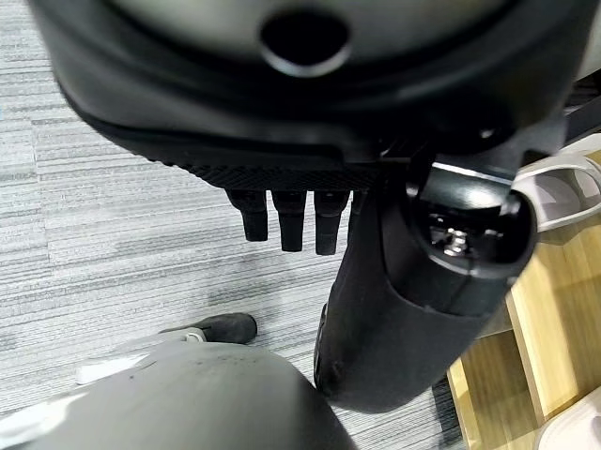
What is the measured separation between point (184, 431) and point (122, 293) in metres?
0.536

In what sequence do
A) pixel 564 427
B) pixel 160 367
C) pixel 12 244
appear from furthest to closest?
pixel 12 244
pixel 564 427
pixel 160 367

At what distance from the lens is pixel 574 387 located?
15.08 inches

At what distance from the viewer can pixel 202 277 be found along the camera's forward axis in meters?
0.541

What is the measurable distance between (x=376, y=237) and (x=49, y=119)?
0.713 meters

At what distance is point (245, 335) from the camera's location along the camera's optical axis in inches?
20.81

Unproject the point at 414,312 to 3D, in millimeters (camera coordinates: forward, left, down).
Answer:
(59, -21, 16)

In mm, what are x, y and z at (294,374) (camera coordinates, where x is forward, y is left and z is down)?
(110, 8, 54)

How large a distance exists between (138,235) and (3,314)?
0.793ft

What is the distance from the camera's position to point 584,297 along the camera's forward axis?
413 millimetres

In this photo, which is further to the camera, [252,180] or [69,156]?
[69,156]

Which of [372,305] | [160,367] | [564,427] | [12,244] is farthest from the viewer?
[12,244]

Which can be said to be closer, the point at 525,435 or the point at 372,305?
the point at 372,305

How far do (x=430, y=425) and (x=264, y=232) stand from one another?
66.0 centimetres

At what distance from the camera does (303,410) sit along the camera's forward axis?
0.091 m

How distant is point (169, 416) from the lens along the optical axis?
8.2 centimetres

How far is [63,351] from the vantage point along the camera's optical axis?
0.478 meters

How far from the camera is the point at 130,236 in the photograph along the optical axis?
1.718 feet

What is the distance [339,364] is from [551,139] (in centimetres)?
7.2

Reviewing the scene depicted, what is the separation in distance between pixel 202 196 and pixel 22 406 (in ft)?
1.491

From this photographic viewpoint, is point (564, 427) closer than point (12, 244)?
Yes

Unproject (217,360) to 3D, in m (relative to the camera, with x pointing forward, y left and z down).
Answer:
(0.123, 0.042, 0.054)

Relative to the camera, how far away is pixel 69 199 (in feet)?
1.670
